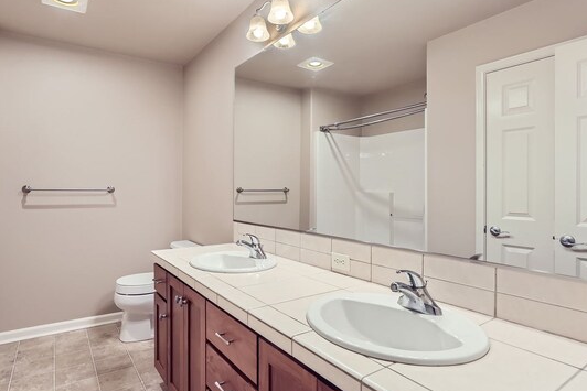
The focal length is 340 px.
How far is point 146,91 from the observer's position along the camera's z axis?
3.07m

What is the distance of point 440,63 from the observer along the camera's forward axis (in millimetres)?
1181

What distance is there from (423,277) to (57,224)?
9.09 feet

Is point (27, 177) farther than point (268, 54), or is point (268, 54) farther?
point (27, 177)

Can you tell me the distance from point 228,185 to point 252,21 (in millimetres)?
1088

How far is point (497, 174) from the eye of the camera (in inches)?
40.8

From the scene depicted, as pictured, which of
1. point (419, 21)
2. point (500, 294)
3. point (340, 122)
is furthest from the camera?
point (340, 122)

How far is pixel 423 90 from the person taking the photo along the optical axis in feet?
4.09

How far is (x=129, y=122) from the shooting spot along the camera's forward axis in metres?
2.99

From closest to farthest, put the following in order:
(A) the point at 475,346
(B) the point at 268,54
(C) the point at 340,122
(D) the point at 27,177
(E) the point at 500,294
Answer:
1. (A) the point at 475,346
2. (E) the point at 500,294
3. (C) the point at 340,122
4. (B) the point at 268,54
5. (D) the point at 27,177

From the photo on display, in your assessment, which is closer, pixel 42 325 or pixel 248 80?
pixel 248 80

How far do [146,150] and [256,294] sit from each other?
2351 millimetres

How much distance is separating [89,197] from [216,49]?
162 cm

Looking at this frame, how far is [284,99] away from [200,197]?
1325mm

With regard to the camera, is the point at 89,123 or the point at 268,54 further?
the point at 89,123

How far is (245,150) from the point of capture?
228cm

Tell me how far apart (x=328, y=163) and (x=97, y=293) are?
2.39 meters

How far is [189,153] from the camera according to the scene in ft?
10.3

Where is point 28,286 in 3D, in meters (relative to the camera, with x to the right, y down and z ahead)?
(-2.05, 0.71, 2.61)

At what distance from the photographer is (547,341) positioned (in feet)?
2.91

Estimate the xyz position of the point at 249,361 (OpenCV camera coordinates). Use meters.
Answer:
(-0.14, 0.51, 1.07)

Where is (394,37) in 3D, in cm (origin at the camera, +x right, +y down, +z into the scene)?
(39, -62, 134)

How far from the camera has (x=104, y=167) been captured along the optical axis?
2.89 meters
